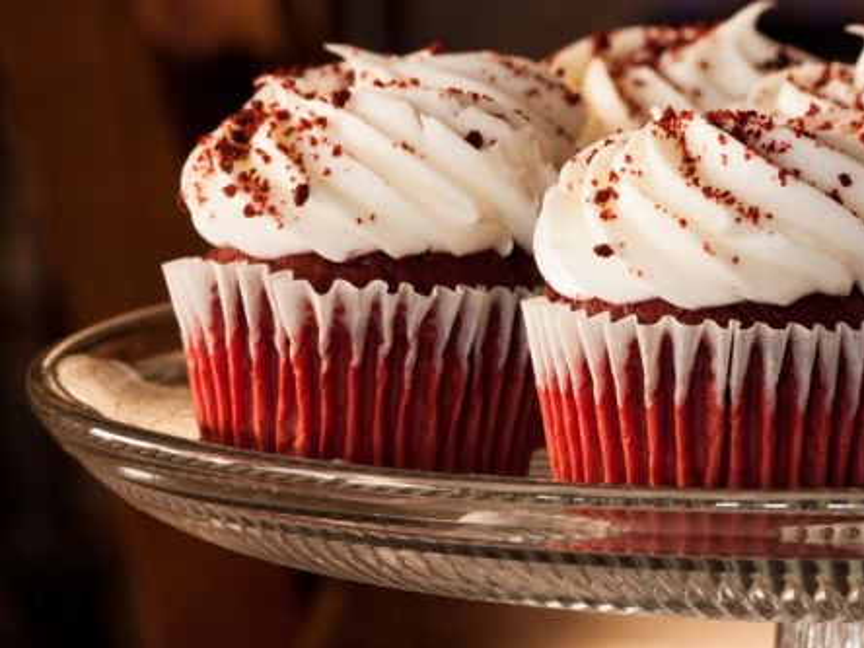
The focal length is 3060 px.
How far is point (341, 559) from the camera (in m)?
0.48
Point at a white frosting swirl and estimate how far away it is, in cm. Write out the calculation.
Pixel: (384, 156)
Edge pixels: (181, 187), (578, 125)
Apparent span = sqrt((578 - 181)^2 + (187 - 125)^2) = 402 px
Actual span: about 7.1 cm
Distance = focal length * actual span / apparent span = 3060 * 7.1 / 402 = 54.0 cm
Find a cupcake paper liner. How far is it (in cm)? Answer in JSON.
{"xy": [722, 399], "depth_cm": 50.5}
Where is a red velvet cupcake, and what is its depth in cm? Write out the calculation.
Pixel: (374, 259)
Edge pixels: (304, 454), (444, 57)
Apparent span = sqrt((444 - 304)^2 + (454 - 57)^2) = 421 px
Actual span: about 7.5 cm
Distance = focal length * actual span / apparent span = 3060 * 7.5 / 421 = 54.5 cm
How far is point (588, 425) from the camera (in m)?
0.52
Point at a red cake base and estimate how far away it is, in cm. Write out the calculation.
Pixel: (357, 368)
Edge pixels: (181, 329), (536, 407)
Apparent span = sqrt((536 - 181)^2 + (407 - 329)^2) = 363 px
Actual span: about 6.5 cm
Distance = focal length * actual span / apparent span = 3060 * 6.5 / 363 = 54.8 cm
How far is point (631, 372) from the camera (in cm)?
51.0
